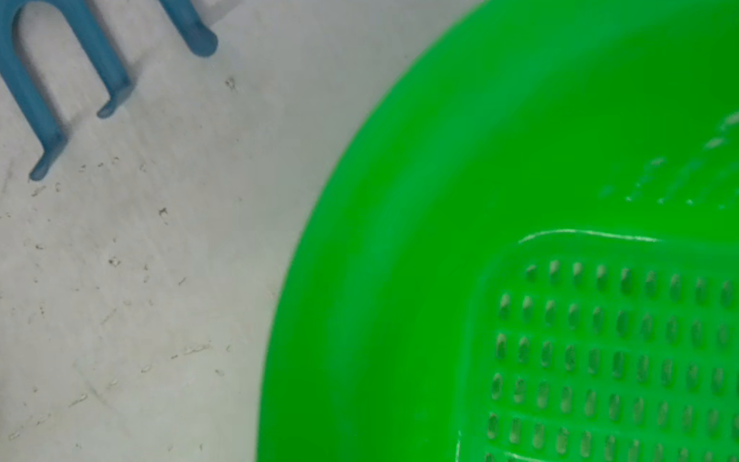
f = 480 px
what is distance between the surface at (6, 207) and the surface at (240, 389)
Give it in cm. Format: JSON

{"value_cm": 11.0}

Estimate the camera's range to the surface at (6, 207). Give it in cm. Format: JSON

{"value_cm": 16.7}

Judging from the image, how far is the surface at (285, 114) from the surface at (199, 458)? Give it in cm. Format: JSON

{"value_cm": 11.8}

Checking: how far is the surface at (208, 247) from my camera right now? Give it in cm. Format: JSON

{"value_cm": 16.3}

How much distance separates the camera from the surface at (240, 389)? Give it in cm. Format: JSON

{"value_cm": 16.3}

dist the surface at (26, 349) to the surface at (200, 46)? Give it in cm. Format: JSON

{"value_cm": 12.5}

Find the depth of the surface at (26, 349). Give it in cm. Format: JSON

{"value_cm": 16.9}

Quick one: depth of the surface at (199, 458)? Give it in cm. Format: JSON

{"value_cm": 16.5}

